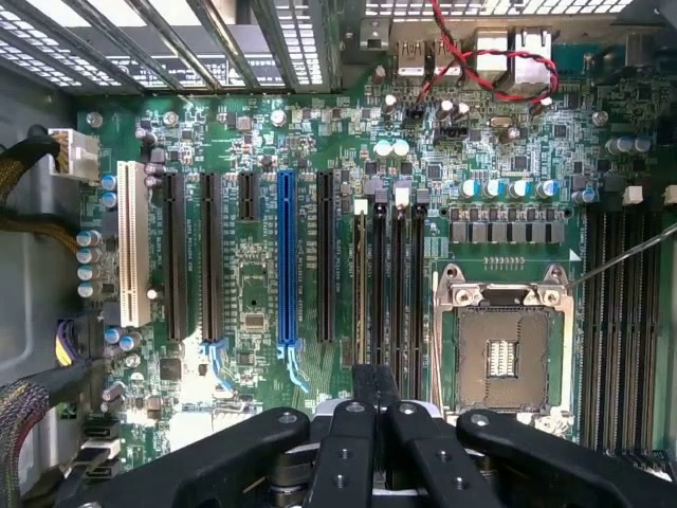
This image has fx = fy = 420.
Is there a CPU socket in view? yes
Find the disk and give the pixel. The camera can't see the disk from here.
